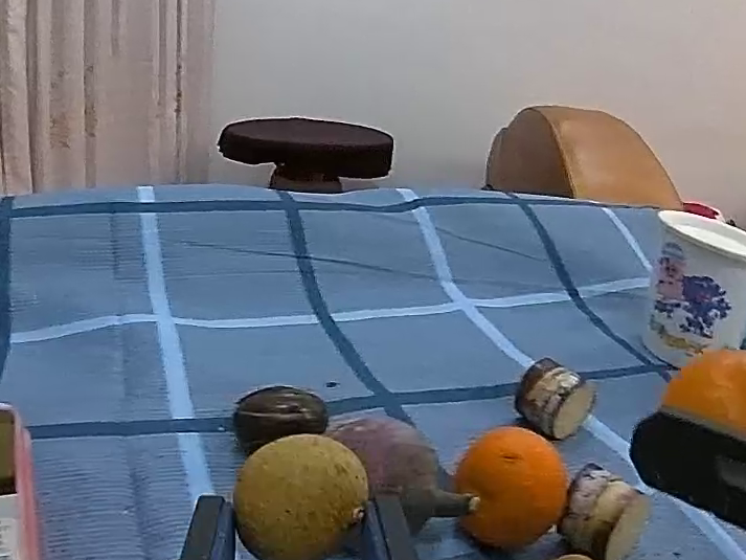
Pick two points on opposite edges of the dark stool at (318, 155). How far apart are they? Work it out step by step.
True size ~ 59.7 cm
Opposite edges: (218, 147), (391, 162)
Size in the image = sqrt((391 - 218)**2 + (162 - 147)**2) = 174 px
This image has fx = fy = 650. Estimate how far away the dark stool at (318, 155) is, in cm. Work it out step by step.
Depth = focal length * true size / size in the image = 650 * 59.7 / 174 = 223.0 cm
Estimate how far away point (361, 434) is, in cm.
23.1
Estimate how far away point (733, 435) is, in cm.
10.5
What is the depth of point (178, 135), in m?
2.354
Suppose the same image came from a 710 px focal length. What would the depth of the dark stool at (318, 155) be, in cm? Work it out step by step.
Depth = focal length * true size / size in the image = 710 * 59.7 / 174 = 243.6 cm
